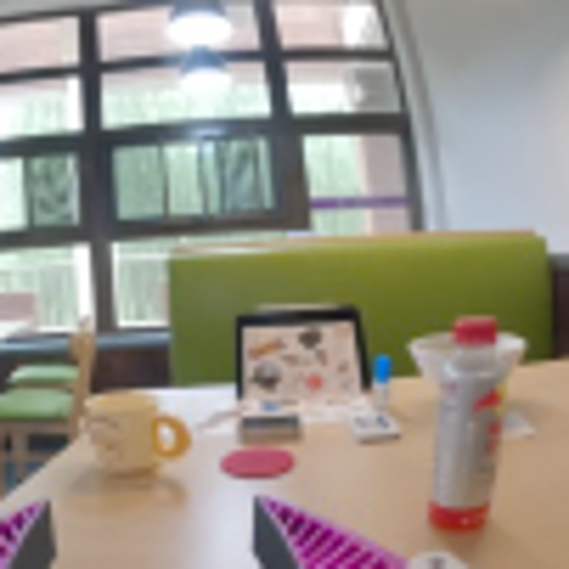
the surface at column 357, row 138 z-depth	338 centimetres.
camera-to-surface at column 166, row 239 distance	321 centimetres.
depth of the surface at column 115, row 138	312 centimetres.
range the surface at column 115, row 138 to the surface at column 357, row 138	168 centimetres.
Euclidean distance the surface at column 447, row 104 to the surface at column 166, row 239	206 centimetres.
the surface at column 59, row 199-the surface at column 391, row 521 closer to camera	The surface at column 391, row 521.
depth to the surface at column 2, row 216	296 centimetres.
